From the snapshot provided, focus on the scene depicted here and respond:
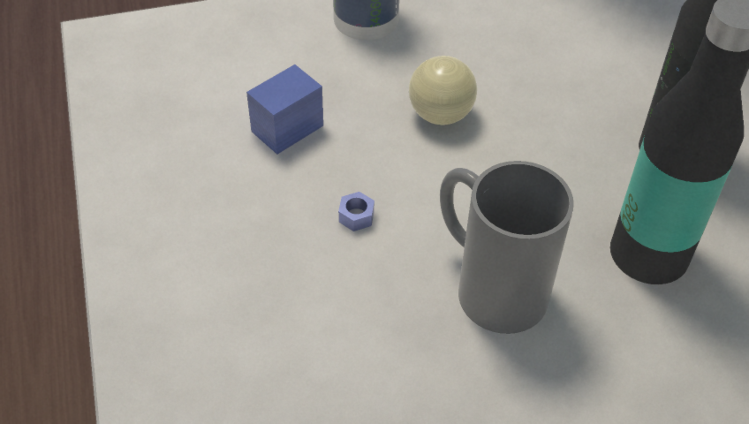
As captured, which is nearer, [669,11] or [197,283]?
[197,283]

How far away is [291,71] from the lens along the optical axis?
0.81m

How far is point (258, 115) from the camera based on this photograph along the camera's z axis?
2.635ft

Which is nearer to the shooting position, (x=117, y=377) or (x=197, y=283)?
(x=117, y=377)

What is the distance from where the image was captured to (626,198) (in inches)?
27.98

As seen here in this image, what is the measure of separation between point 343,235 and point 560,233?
0.631 ft

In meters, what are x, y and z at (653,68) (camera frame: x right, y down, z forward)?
(0.249, -0.128, 0.888)

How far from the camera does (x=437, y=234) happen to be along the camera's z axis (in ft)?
2.51

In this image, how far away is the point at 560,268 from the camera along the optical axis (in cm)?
74.5

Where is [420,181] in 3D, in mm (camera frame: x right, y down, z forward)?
(37, -24, 799)

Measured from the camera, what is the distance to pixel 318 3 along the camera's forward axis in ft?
3.08

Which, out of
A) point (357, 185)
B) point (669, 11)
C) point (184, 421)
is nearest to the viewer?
point (184, 421)

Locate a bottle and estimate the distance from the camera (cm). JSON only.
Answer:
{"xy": [685, 155], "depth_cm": 63.3}

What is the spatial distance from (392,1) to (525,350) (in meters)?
0.35

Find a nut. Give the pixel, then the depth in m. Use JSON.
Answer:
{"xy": [359, 204], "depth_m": 0.775}

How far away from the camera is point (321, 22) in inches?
36.31

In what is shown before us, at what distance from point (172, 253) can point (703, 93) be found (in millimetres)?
395

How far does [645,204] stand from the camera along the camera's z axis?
2.246 ft

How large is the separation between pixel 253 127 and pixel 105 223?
0.14 m
